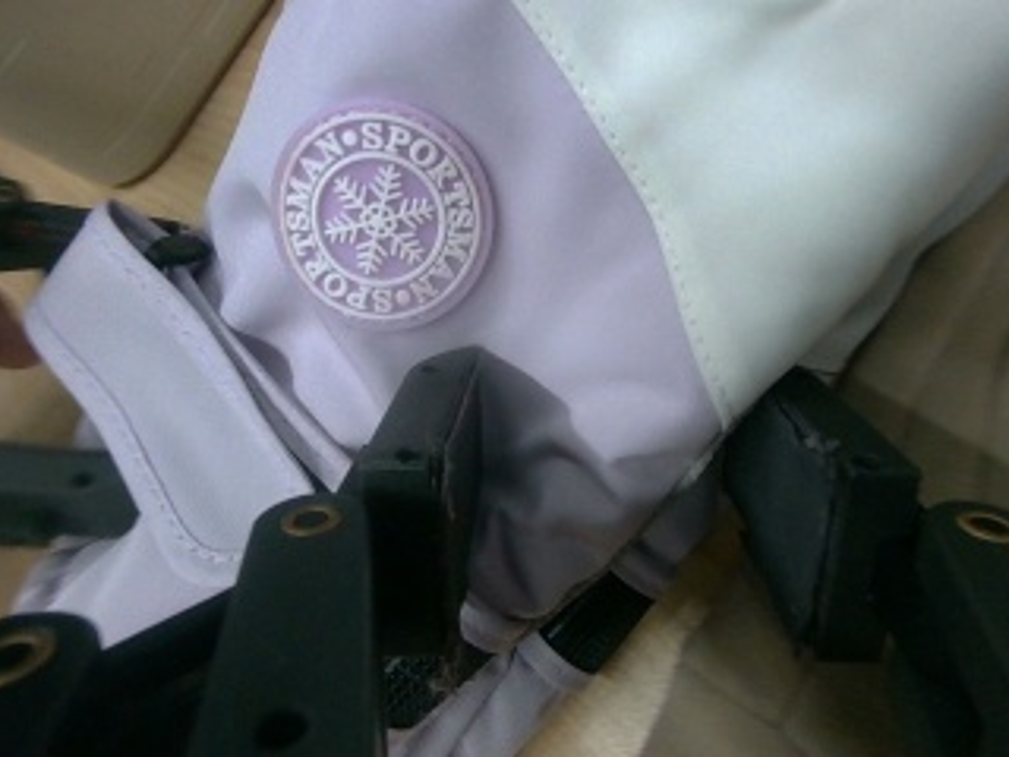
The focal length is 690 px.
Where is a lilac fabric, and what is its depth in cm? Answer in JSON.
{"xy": [565, 440], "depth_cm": 8.9}
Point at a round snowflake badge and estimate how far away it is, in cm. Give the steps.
Pixel: (383, 219)
Opposite edges: (384, 105), (384, 320)
Apparent span = 320 − 105 = 215 px
Real span ≈ 2.9 cm
Distance from the camera = focal length × real span / apparent span = 690 × 2.9 / 215 = 9.3 cm
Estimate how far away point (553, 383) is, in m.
0.09
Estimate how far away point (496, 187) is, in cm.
9.2
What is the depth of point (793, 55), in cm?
7.7
